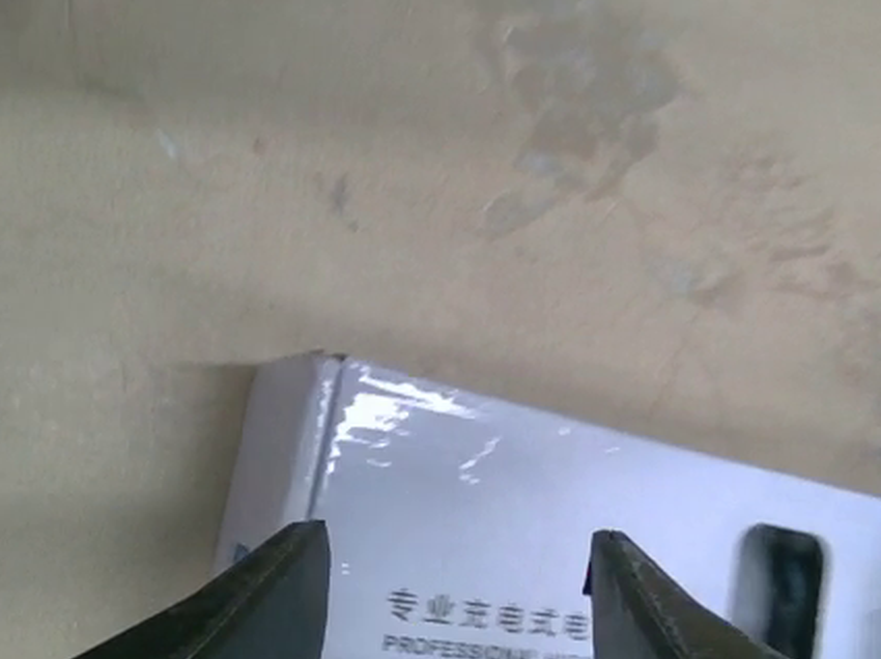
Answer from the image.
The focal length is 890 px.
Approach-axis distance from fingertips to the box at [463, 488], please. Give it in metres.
0.058m
